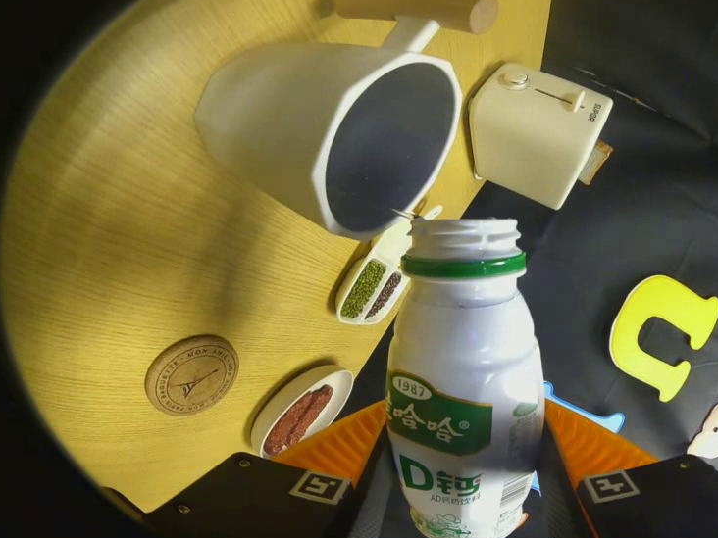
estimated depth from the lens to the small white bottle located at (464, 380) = 7.9 centimeters
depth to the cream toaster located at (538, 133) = 29.2 centimeters
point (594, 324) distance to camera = 55.7 centimeters
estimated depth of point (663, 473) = 3.8 centimeters
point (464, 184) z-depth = 50.6 centimeters
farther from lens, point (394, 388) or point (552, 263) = point (552, 263)
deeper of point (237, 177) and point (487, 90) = point (487, 90)
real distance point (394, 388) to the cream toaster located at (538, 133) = 34.7 centimeters
